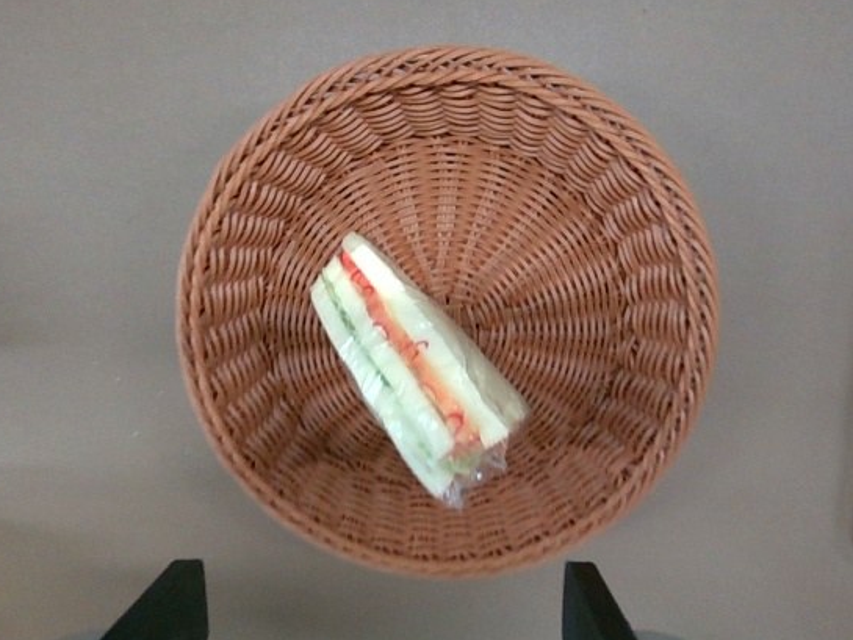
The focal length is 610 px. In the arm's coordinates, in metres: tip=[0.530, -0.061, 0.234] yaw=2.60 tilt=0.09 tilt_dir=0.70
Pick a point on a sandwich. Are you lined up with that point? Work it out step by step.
Sandwich: pixel (413, 365)
Where the gripper would land: (414, 424)
Error right in the image: about 0.000 m
Error up in the image: about 0.023 m
Image right, in the arm's axes = (cos(yaw), sin(yaw)) = (cos(2.60), sin(2.60)) = (-0.857, 0.516)
Image up, in the arm's axes = (-sin(yaw), cos(yaw)) = (-0.516, -0.857)
Move = error right * image right + error up * image up = 0.000 * (-0.857, 0.516) + 0.023 * (-0.516, -0.857) = (-0.012, -0.020) m
New position = tip + move = (0.530, -0.061) + (-0.012, -0.020) = (0.518, -0.081) m
Length of the move = sqrt((-0.012)^2 + (-0.020)^2) = 0.023 m
Lined up (within 0.02 m)? 0.023 >= 0.02, so no
